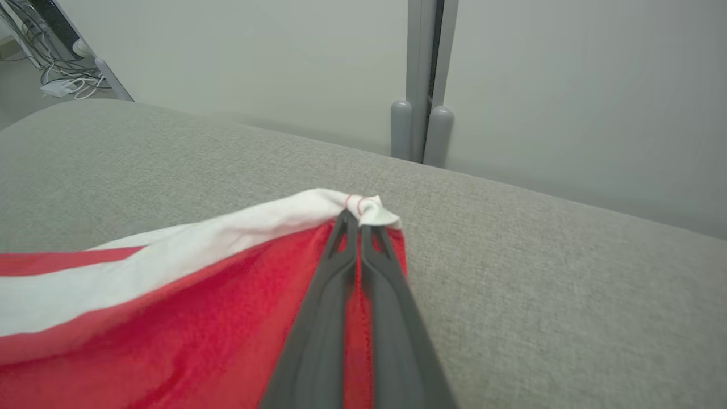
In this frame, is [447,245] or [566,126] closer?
[447,245]

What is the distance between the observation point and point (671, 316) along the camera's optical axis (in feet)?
0.456

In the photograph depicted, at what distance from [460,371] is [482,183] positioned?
13.8 cm

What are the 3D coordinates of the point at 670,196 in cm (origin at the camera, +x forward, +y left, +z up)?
(40.3, -47.0, 0.8)

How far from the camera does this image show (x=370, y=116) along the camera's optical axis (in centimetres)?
54.8

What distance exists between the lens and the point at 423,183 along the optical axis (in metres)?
0.218

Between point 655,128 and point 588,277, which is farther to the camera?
point 655,128

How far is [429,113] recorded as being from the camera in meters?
0.510

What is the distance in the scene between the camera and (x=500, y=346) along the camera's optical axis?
5.17 inches

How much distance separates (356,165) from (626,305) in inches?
7.60

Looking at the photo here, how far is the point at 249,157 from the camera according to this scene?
0.808ft

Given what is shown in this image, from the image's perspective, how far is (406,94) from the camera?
1.595 feet

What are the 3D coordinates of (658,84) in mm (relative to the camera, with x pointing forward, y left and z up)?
(320, -361, 143)

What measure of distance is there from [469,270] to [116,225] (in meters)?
0.236

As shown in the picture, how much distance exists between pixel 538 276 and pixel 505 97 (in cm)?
34.7

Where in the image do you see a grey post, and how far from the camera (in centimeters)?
(420, 114), 51.0 centimeters

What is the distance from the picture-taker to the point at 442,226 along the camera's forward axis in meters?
0.184

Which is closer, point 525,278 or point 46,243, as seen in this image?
point 525,278
